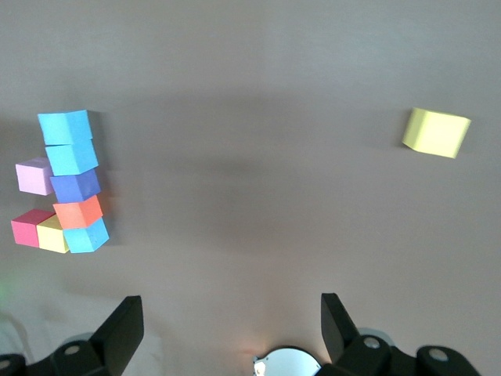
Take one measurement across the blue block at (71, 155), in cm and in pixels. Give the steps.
Physical size ≈ 5.5 cm
Edge pixels: (70, 145), (74, 174)
Apparent size = √((74 − 70)² + (174 − 145)²) = 29 px
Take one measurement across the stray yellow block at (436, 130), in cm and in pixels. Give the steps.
Physical size ≈ 6.2 cm
Edge pixels: (432, 153), (440, 112)
Apparent size = √((440 − 432)² + (153 − 112)²) = 42 px
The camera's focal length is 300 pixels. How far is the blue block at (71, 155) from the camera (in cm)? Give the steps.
Distance = focal length × physical size ÷ apparent size = 300 × 5.5 ÷ 29 = 56.9 cm
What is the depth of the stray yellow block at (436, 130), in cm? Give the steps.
Distance = focal length × physical size ÷ apparent size = 300 × 6.2 ÷ 42 = 44.3 cm
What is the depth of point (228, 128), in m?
0.577
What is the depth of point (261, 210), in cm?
62.9
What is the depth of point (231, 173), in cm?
61.0
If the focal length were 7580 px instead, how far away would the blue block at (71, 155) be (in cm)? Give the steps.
Distance = focal length × physical size ÷ apparent size = 7580 × 5.5 ÷ 29 = 1437.6 cm
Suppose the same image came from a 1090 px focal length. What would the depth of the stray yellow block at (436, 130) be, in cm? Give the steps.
Distance = focal length × physical size ÷ apparent size = 1090 × 6.2 ÷ 42 = 160.9 cm
